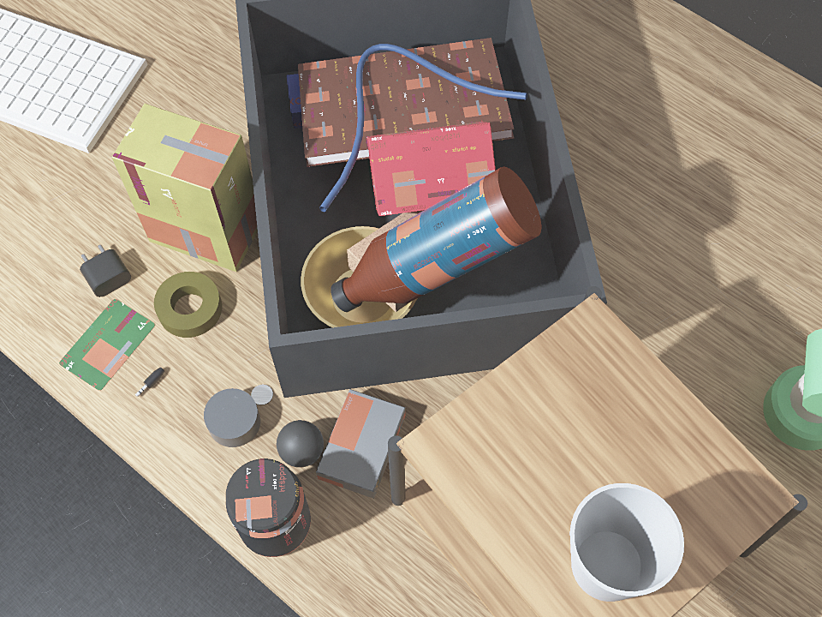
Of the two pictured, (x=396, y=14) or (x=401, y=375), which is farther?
(x=396, y=14)

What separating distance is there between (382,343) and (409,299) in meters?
0.046

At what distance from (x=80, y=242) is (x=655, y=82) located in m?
0.651

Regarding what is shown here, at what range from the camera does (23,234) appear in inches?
43.96

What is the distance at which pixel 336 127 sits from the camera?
1075mm

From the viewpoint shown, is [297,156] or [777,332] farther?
[297,156]

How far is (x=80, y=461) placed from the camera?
174.9 centimetres

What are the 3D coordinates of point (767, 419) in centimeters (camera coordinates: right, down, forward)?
(33.9, 10.5, 101.5)

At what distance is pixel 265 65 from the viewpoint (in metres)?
1.189

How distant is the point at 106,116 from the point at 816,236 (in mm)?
768

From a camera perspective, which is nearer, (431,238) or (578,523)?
(578,523)

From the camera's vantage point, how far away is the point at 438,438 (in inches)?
33.53

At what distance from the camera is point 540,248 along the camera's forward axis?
110.4 centimetres

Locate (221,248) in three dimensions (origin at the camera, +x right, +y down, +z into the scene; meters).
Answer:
(-0.188, -0.059, 1.059)

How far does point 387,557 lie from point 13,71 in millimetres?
681

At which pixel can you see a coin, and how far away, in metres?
(262, 394), 1.035 metres

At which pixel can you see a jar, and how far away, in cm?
[268, 507], 89.1 cm

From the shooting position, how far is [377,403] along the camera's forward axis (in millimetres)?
1008

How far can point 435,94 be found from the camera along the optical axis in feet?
3.586
